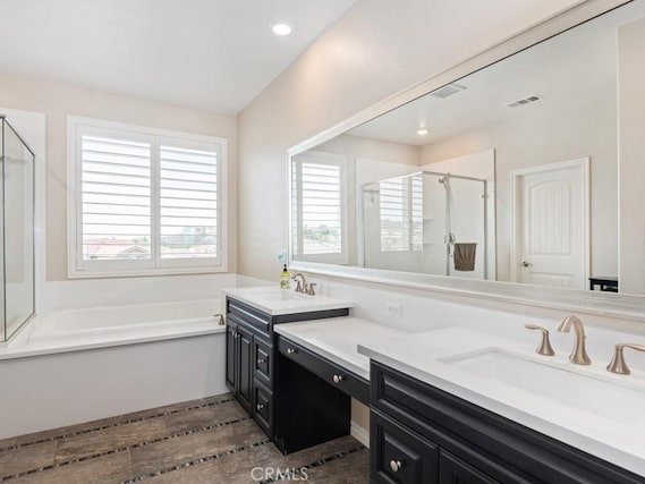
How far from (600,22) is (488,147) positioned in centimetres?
54

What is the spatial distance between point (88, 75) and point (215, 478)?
343cm

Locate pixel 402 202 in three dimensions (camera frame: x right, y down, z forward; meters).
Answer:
(0.45, -0.23, 2.14)

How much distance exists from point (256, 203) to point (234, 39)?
5.08 ft

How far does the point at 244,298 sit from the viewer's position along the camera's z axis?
2652 mm

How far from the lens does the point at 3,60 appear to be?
9.83ft

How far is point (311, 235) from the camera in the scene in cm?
295

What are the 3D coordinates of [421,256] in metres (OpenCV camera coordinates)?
(0.52, 0.08, 1.98)

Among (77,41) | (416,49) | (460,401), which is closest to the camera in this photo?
(460,401)

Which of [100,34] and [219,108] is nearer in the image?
[100,34]

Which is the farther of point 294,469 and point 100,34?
point 100,34

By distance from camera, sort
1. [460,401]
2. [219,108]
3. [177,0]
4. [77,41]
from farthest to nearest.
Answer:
[219,108] → [77,41] → [177,0] → [460,401]

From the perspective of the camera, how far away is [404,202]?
2131mm

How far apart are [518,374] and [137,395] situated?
2602 mm

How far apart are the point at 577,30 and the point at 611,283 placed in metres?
0.87

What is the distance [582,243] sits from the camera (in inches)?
52.6

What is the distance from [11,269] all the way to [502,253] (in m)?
3.51

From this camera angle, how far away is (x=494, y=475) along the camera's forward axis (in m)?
0.97

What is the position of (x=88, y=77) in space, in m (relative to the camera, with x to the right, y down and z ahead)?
(-2.14, -1.50, 3.32)

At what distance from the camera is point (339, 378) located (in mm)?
1693

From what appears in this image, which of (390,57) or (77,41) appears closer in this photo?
(390,57)

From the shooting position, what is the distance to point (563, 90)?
4.52 ft

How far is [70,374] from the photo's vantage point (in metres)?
2.54
